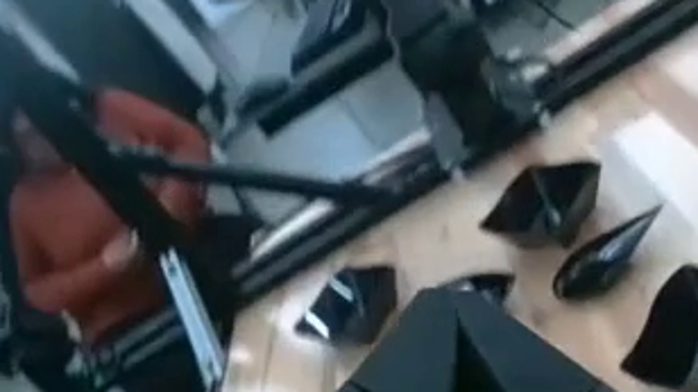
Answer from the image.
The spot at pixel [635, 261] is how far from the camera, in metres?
0.513 m

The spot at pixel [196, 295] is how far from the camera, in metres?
0.842 m

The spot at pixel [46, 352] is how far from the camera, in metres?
0.966 m

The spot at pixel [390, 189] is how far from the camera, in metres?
0.824 m

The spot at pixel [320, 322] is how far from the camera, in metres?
0.659 m

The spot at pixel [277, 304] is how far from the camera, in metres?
0.824 m

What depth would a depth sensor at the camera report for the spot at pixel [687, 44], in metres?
0.714 m

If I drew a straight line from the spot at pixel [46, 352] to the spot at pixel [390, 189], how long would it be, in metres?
0.505 m

